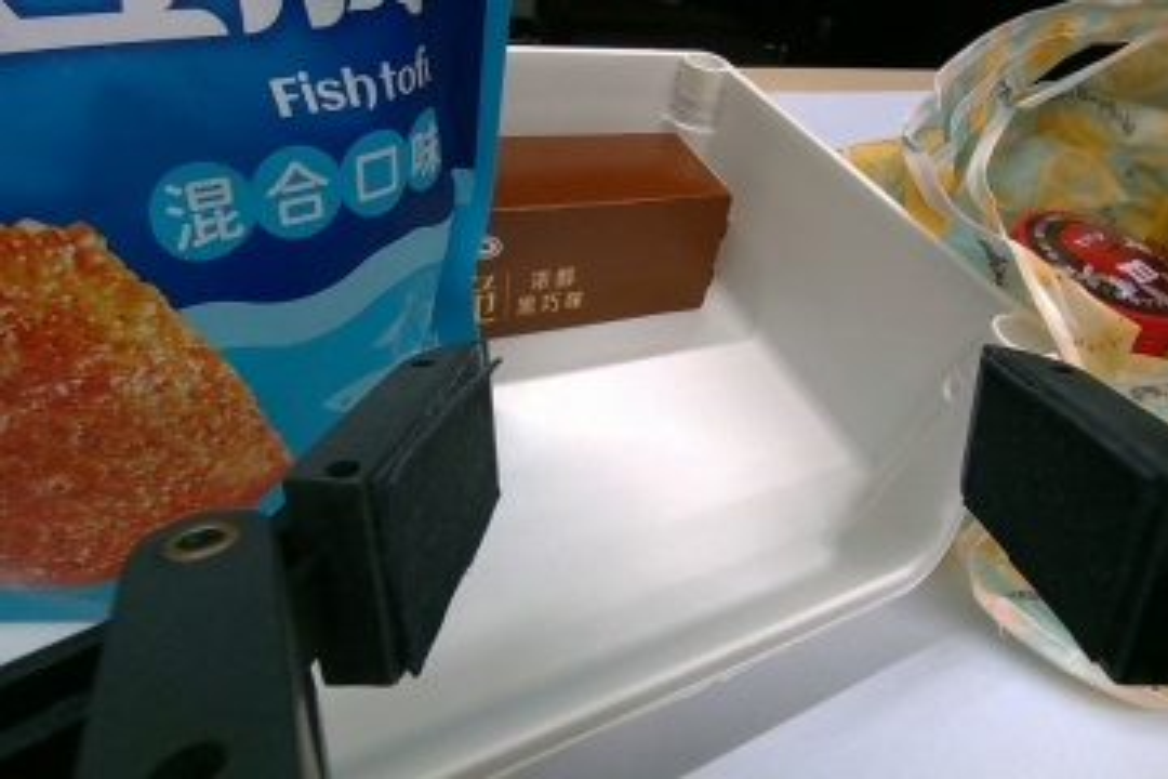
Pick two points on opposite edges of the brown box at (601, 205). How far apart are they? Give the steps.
Actual size ≈ 6.7 cm
Opposite edges: (599, 138), (605, 319)
Size in pixels = sqrt((605 - 599)^2 + (319 - 138)^2) = 181 px
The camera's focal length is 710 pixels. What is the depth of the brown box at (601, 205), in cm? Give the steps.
Depth = focal length * actual size / size in pixels = 710 * 6.7 / 181 = 26.3 cm
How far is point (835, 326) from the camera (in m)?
0.24
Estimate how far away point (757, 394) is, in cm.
26.0
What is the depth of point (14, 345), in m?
0.11
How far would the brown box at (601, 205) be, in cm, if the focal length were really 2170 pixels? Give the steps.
Depth = focal length * actual size / size in pixels = 2170 * 6.7 / 181 = 80.3 cm
